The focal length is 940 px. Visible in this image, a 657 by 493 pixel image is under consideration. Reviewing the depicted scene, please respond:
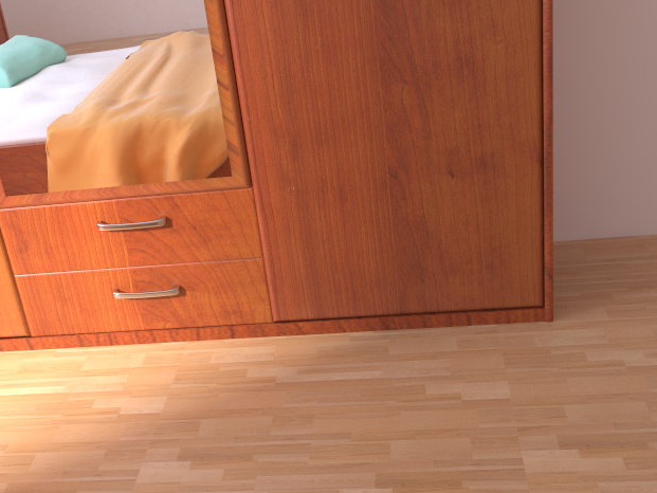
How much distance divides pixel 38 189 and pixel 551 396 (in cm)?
134

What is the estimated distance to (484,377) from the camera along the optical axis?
7.29ft

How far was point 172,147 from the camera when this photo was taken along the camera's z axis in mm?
2270

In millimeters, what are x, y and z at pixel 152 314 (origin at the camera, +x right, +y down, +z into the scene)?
(-472, 183, 2492)

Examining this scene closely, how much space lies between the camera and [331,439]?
2.06 metres

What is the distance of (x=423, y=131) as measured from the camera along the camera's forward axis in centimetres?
223

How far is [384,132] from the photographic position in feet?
7.32

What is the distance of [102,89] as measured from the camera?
222cm

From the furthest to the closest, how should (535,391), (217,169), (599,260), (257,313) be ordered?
(599,260) > (257,313) > (217,169) > (535,391)

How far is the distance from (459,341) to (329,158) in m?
0.56

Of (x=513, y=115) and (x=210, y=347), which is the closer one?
(x=513, y=115)

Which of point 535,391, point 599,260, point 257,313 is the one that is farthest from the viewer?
point 599,260

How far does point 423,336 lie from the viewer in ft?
7.92

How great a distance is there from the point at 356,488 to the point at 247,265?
2.38ft

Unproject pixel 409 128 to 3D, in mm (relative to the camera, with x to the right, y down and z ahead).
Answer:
(188, -275, 2223)

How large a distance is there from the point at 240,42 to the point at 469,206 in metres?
0.67

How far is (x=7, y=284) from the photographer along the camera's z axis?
97.2 inches

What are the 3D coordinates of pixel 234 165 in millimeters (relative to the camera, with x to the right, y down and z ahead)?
(-230, -198, 2287)

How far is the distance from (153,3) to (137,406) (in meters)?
0.95

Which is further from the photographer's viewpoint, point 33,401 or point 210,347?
point 210,347

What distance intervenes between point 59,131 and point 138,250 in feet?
1.20

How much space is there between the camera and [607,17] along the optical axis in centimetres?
255

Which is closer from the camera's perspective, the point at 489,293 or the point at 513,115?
the point at 513,115
